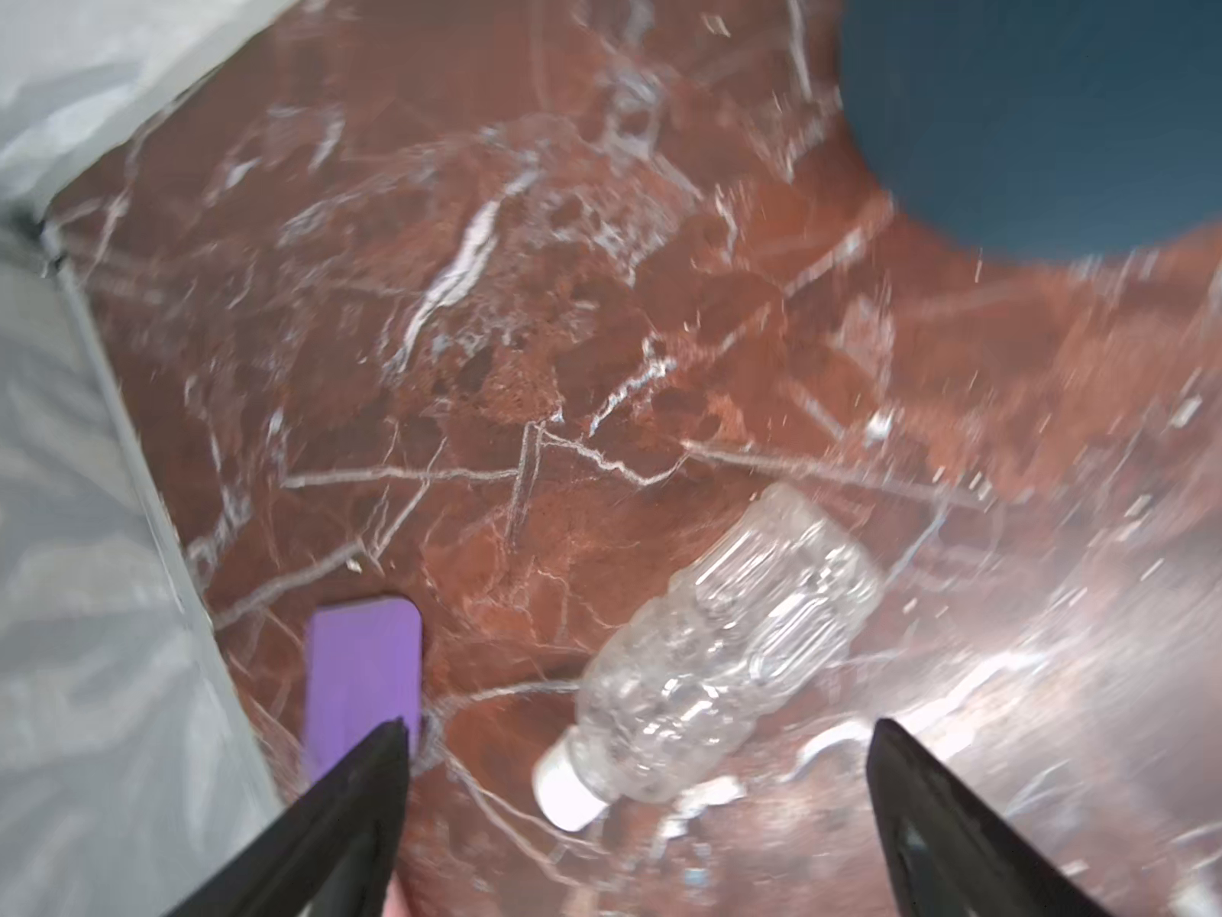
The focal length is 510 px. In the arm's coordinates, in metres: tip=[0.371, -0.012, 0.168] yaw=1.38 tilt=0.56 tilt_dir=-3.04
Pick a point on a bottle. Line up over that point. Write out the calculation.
Bottle: at (765, 609)
Spot straight below the gripper: (685, 617)
Offset right in the image: about 0.030 m
Offset up in the image: about 0.005 m
Image right, in the arm's axes = (cos(yaw), sin(yaw)) = (cos(1.38), sin(1.38)) = (0.190, 0.982)
Image up, in the arm's axes = (-sin(yaw), cos(yaw)) = (-0.982, 0.190)
Move = offset right * image right + offset up * image up = 0.030 * (0.190, 0.982) + 0.005 * (-0.982, 0.190) = (0.001, 0.030) m
Goal = tip + move = (0.371, -0.012) + (0.001, 0.030) = (0.372, 0.018) m
Distance to move = sqrt(0.001^2 + 0.030^2) = 0.030 m
Lined up already (within 0.02 m)? 0.030 >= 0.02, so no
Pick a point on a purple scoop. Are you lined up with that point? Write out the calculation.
Purple scoop: at (363, 644)
Spot straight below the gripper: (685, 617)
Offset right in the image: about -0.171 m
Offset up in the image: about -0.028 m
Image right, in the arm's axes = (cos(yaw), sin(yaw)) = (cos(1.38), sin(1.38)) = (0.190, 0.982)
Image up, in the arm's axes = (-sin(yaw), cos(yaw)) = (-0.982, 0.190)
Move = offset right * image right + offset up * image up = -0.171 * (0.190, 0.982) + (-0.028) * (-0.982, 0.190) = (-0.005, -0.173) m
Goal = tip + move = (0.371, -0.012) + (-0.005, -0.173) = (0.366, -0.185) m
Distance to move = sqrt((-0.005)^2 + (-0.173)^2) = 0.173 m
Lined up (within 0.02 m)? 0.173 >= 0.02, so no
